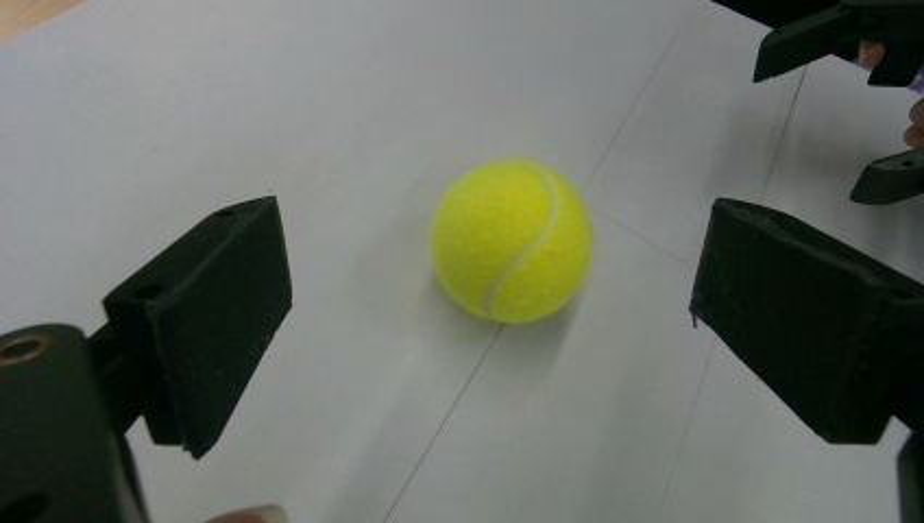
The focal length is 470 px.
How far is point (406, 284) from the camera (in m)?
0.22
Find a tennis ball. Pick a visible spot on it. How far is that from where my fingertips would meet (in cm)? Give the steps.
Where the fingertips would meet: pixel (483, 241), depth ≈ 10.8 cm
Tennis ball: pixel (511, 234), depth ≈ 16.8 cm
Forward = object depth − fingertip depth = 16.8 − 10.8 = 6.0 cm
Right of the fingertips ≈ 1.3 cm
Down from the fingertips ≈ -0.5 cm
Total distance = √(forward² + right² + down²) = √(6.0² + 1.3² + (-0.5)²) = 6.2 cm
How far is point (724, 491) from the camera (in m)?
0.20
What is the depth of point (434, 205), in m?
0.24
